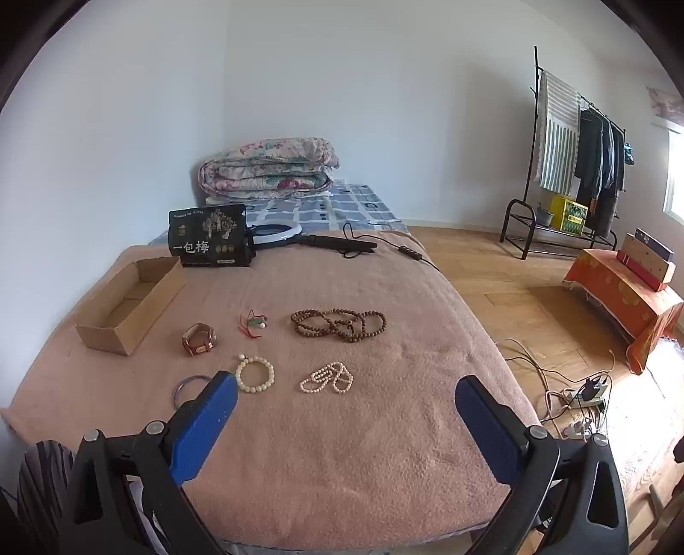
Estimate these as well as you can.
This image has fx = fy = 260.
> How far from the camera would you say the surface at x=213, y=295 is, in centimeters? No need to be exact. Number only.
50
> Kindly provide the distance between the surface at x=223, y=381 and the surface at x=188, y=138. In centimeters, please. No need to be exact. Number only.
147
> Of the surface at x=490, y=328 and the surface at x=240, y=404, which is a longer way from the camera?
surface at x=490, y=328
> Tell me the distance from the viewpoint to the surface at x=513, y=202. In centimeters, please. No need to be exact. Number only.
157
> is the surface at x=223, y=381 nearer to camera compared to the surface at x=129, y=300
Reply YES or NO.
YES
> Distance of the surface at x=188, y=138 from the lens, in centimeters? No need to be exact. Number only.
101
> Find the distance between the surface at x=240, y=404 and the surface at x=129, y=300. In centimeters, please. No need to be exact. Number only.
42
